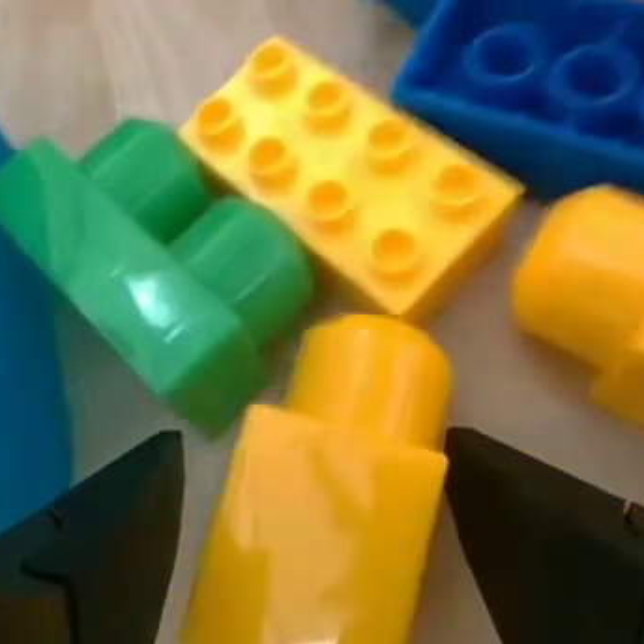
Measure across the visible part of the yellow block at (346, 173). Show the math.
True size ≈ 3.1 cm
Endpoints: (303, 239), (391, 108)
Size in the image = √((391 − 303)² + (239 − 108)²) = 158 px
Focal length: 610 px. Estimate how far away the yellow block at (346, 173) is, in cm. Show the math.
Depth = focal length × true size ÷ size in the image = 610 × 3.1 ÷ 158 = 12.0 cm
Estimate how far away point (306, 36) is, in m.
0.154
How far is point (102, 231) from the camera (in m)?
0.117
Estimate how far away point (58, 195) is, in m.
0.122
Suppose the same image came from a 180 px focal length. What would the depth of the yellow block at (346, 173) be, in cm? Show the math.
Depth = focal length × true size ÷ size in the image = 180 × 3.1 ÷ 158 = 3.5 cm
